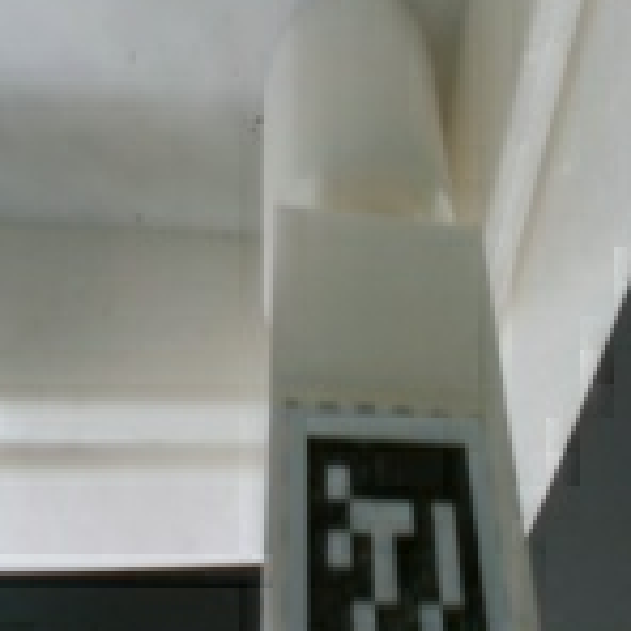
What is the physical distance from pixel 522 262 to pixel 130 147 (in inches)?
2.95

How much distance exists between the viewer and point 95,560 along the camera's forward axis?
5.55 inches

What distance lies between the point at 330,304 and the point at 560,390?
0.196ft

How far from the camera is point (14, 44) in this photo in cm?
12.2

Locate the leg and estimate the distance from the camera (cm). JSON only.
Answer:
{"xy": [398, 513], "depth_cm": 8.1}

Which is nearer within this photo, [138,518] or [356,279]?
[356,279]

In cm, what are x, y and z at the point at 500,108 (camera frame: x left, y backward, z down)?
(-2.9, -10.5, -1.8)

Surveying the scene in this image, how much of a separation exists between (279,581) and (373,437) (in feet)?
0.05

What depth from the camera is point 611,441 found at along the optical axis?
188 mm

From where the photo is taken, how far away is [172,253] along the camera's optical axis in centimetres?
14.0

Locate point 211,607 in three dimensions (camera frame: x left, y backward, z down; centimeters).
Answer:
(3.3, -21.2, 5.1)

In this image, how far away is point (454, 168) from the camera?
12.8 cm

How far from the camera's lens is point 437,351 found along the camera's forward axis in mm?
91

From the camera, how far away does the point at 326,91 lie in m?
0.11

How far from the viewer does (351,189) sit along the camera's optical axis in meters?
0.11

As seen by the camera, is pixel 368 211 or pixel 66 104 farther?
pixel 66 104

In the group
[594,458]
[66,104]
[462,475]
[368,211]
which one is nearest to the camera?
[462,475]
